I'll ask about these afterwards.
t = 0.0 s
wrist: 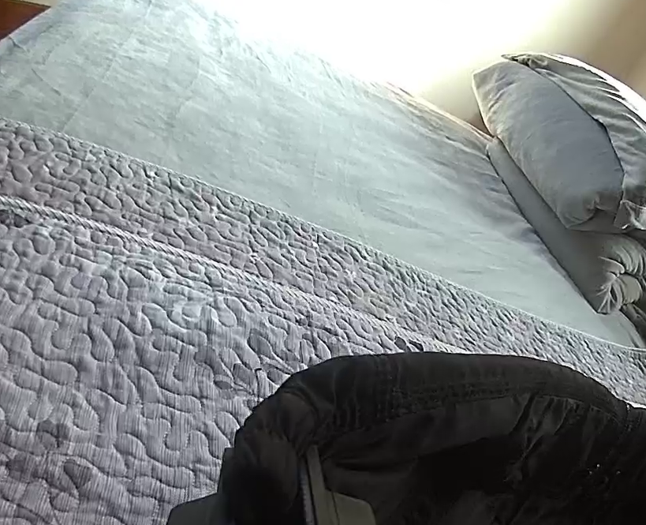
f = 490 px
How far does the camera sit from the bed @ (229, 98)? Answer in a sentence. Its depth is about 81.5 centimeters.
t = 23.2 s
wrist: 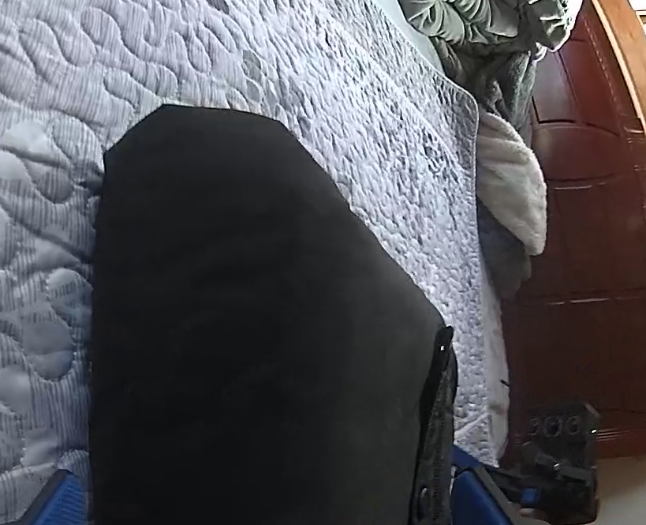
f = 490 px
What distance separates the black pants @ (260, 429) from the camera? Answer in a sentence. The depth is 13.4 centimeters.
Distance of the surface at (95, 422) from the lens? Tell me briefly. 14.1 centimeters from the camera.
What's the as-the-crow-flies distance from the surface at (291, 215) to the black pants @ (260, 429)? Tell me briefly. About 6.7 centimeters, straight-line.
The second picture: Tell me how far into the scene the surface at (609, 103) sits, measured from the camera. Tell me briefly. Approximately 133.2 centimeters.
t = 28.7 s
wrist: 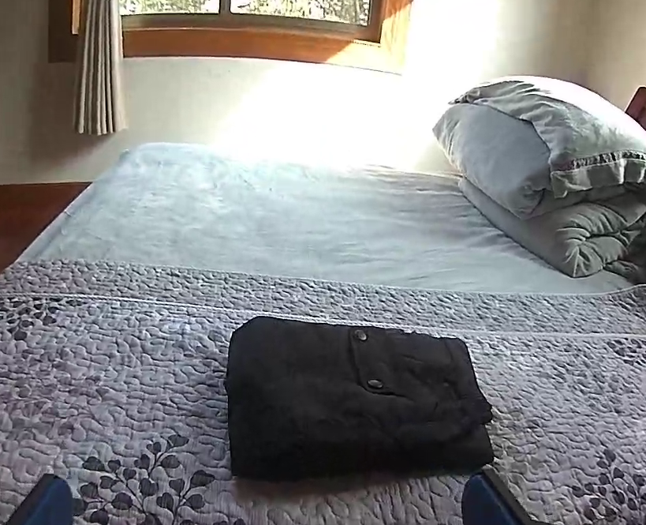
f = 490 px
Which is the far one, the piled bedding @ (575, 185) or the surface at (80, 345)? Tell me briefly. The piled bedding @ (575, 185).
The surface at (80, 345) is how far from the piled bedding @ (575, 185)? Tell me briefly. Estimated: 118.3 centimeters.
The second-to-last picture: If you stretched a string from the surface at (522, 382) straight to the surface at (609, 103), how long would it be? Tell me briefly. Straight line: 95.3 centimeters.
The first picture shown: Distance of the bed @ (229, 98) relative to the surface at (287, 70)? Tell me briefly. 30.1 centimeters or so.
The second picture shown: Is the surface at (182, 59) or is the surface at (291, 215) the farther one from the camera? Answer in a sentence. The surface at (182, 59) is more distant.
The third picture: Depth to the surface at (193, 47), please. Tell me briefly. About 201.3 centimeters from the camera.
